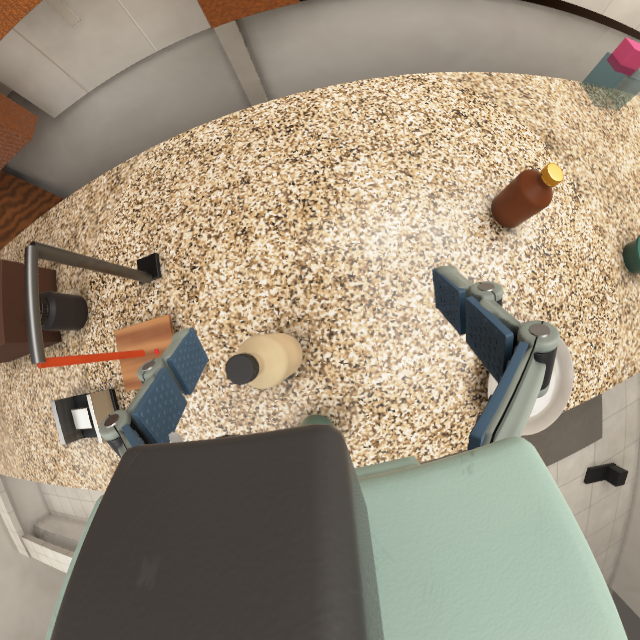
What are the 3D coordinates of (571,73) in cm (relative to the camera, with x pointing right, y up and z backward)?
(114.2, 111.9, -76.1)

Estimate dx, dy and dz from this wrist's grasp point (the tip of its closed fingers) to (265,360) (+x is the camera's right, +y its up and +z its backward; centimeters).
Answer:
(-5.9, -4.9, -18.3)

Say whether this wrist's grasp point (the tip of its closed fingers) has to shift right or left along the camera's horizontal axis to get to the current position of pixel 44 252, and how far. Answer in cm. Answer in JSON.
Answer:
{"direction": "left", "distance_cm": 33.6}

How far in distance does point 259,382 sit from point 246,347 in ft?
0.15

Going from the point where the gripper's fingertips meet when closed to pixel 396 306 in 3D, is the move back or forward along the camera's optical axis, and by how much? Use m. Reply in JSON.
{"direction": "forward", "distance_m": 0.317}

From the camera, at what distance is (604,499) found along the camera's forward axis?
1.18m

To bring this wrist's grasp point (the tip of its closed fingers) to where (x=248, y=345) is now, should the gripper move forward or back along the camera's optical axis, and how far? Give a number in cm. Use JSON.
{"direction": "forward", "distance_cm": 19.9}

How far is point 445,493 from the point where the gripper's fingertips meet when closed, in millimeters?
137

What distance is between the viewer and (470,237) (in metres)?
0.48

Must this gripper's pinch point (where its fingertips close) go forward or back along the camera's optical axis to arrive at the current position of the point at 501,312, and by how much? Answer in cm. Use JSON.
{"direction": "back", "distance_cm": 6.4}

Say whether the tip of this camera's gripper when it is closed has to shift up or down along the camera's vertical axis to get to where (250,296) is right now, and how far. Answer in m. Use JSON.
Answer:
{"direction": "up", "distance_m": 0.038}

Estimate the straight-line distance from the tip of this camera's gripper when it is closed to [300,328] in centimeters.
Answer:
33.4

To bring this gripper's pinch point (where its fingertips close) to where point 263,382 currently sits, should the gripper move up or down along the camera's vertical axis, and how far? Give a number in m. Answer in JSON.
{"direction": "down", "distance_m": 0.077}

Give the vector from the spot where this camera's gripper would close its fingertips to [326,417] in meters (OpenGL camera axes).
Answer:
(0.015, -0.161, -0.321)

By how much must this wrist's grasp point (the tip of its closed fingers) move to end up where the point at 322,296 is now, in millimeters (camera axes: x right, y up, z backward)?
(8, 36, -330)

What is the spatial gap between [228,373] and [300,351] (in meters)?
0.18

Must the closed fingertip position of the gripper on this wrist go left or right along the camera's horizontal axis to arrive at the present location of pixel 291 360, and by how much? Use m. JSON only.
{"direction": "left", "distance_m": 0.033}

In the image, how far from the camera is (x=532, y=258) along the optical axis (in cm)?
46.6

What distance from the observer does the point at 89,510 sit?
1.38 meters

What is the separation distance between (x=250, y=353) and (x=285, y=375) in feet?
0.19
